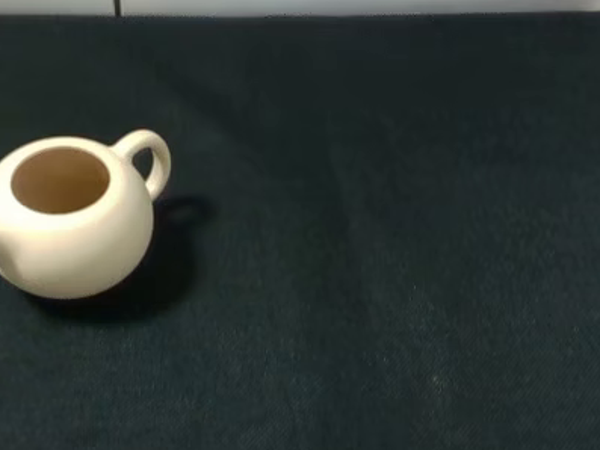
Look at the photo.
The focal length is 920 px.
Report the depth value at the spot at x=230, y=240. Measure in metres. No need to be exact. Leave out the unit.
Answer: 0.51
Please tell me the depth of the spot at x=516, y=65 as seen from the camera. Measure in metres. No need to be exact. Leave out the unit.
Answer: 0.64
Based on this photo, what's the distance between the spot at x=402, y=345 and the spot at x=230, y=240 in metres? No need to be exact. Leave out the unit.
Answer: 0.11
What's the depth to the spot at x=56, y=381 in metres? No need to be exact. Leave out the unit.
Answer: 0.44
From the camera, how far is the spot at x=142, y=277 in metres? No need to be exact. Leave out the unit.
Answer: 0.48
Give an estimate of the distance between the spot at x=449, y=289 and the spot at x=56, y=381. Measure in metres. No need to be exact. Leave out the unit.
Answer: 0.21
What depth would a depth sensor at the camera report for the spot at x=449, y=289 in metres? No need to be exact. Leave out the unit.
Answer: 0.50
